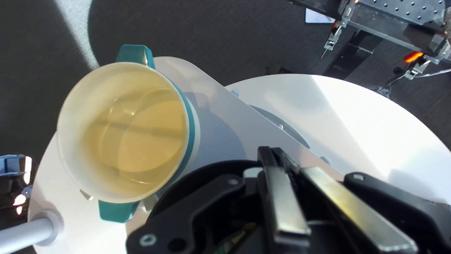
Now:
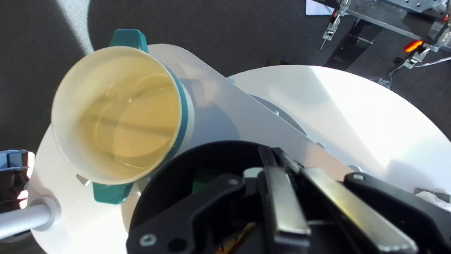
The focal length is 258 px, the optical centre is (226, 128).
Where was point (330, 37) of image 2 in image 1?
[331, 47]
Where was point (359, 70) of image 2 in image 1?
[358, 78]
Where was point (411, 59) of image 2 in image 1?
[411, 70]
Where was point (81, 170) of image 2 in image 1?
[86, 187]
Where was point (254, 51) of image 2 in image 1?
[254, 58]
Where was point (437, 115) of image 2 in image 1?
[435, 123]
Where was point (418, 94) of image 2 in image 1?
[416, 102]
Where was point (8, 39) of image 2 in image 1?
[8, 43]
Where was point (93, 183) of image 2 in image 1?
[99, 201]
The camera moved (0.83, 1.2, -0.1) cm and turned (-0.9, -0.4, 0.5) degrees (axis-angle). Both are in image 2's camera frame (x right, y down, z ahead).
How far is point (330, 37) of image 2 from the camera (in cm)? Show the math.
Match in image 1: (331, 47)
Lens distortion: small
Corrected for the turn = (331, 47) rotated by (0.9, 0.4, -0.5) degrees = (333, 41)
Shift in y = 41 - 37 = 4 px, too small to triangulate
Depth by eye ≈ 68.3 cm
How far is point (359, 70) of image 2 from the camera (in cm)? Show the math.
Match in image 1: (358, 78)
Lens distortion: small
Corrected for the turn = (358, 78) rotated by (0.9, 0.4, -0.5) degrees = (360, 72)
Shift in y = 72 - 70 = 2 px, too small to triangulate
Depth by eye ≈ 143.9 cm
